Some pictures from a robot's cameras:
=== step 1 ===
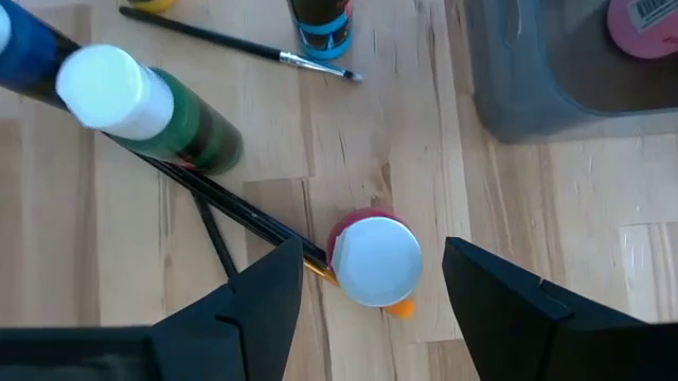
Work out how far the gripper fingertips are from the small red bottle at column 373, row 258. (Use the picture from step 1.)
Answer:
Approximately 7 millimetres
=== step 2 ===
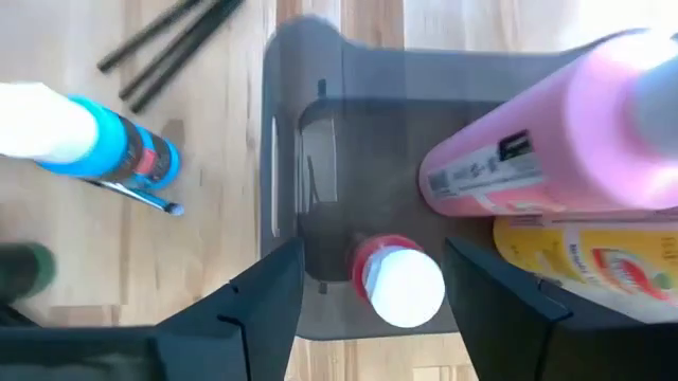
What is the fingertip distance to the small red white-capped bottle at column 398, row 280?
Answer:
Approximately 18 millimetres
